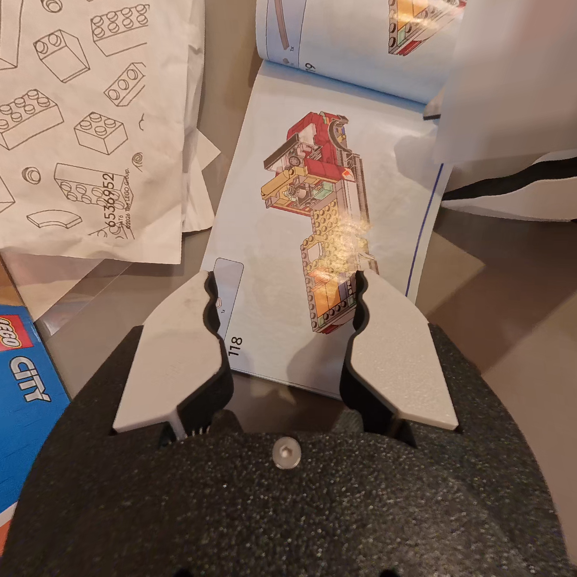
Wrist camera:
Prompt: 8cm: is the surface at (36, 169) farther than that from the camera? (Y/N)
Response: Y.

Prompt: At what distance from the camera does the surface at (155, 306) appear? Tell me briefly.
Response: In this image, the depth of the surface at (155, 306) is roughly 14.4cm.

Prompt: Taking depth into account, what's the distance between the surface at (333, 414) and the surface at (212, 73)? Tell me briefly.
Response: The surface at (333, 414) and the surface at (212, 73) are 22.7cm apart.

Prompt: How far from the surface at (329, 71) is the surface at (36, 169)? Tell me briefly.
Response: Measured in 3D, the distance from the surface at (36, 169) to the surface at (329, 71) is 15.8cm.

